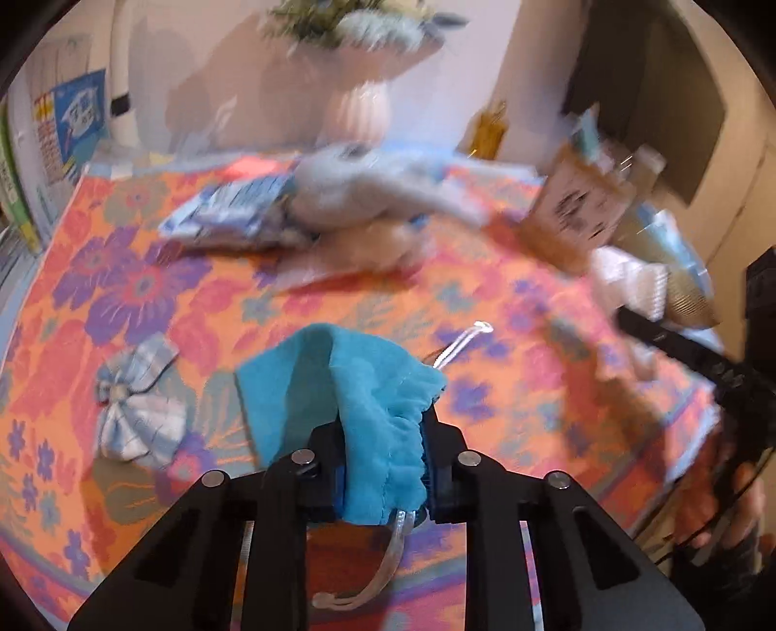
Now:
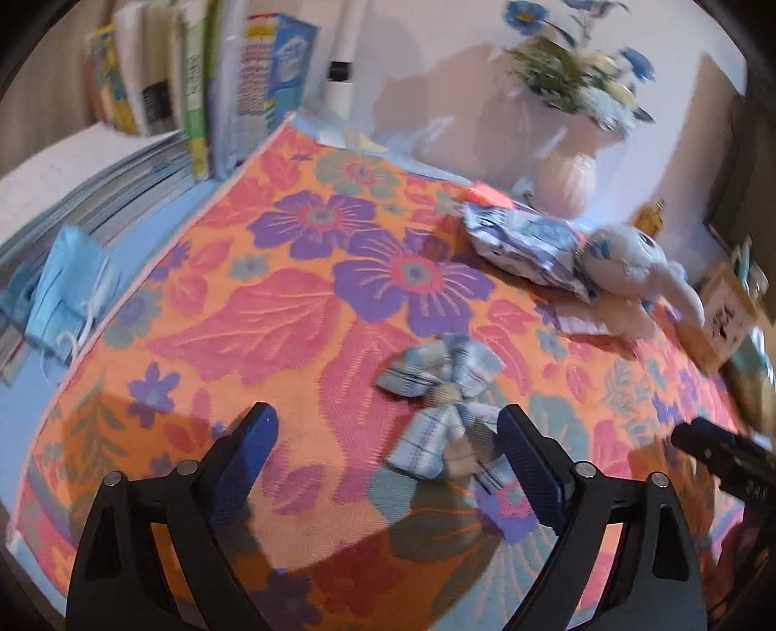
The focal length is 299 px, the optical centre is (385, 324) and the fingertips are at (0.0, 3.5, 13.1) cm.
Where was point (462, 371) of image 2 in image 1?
[139, 369]
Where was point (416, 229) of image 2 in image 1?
[161, 238]
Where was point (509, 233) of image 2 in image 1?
[203, 215]
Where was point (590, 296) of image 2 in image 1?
[312, 240]
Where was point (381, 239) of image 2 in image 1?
[129, 263]
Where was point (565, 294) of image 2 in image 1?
[283, 249]
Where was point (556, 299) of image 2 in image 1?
[283, 256]
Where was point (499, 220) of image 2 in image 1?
[213, 202]
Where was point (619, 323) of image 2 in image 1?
[351, 256]
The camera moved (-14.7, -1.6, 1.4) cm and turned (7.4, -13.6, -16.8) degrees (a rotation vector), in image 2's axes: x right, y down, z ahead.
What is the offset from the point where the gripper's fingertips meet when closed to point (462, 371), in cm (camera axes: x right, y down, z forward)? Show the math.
Same point in image 1: (139, 369)
Lens distortion: too large to triangulate
Estimated depth ≈ 13.1 cm
Right of the camera = (x - centre x) * depth / focal length = (462 - 385) * 13.1 / 299 = 3.4 cm
Down from the camera = (y - centre y) * depth / focal length = (371 - 324) * 13.1 / 299 = 2.1 cm
Offset = (right, down, depth) - fingertips = (3.4, 2.1, 13.1) - (0.0, 3.5, 13.1) = (3.4, -1.4, 0.0) cm
Between the fingers? maybe
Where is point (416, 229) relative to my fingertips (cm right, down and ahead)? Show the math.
Same point in image 1: (161, 238)
Lens distortion: too large to triangulate
Estimated depth ≈ 24.1 cm
Right of the camera ≈ 2.6 cm
Down from the camera ≈ -7.9 cm
Offset = (right, down, depth) - fingertips = (2.6, -7.9, 24.1) - (0.0, 3.5, 13.1) = (2.6, -11.4, 11.0) cm
Between the fingers? no
